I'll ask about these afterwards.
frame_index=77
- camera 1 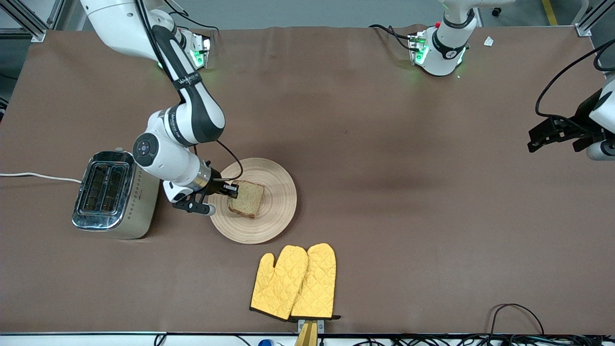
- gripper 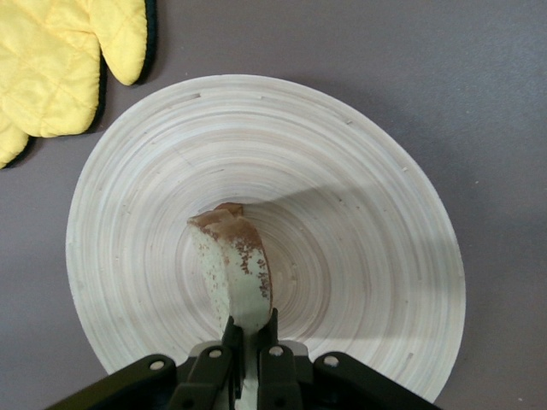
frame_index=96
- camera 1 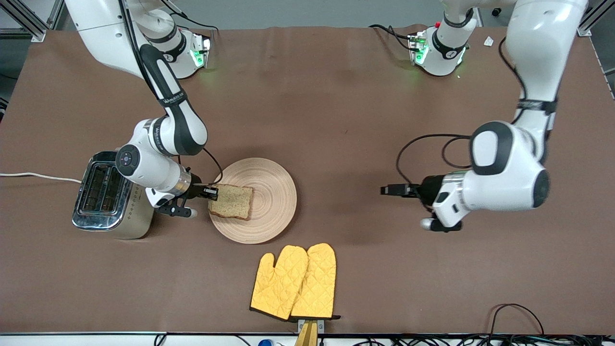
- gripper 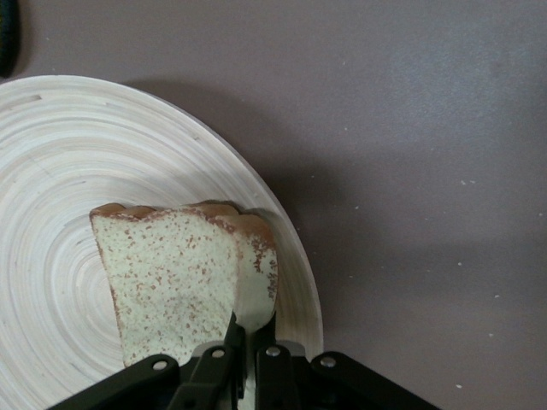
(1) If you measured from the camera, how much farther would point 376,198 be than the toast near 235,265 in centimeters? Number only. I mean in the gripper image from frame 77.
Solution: 8
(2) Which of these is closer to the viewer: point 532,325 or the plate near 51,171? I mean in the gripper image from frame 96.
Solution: point 532,325
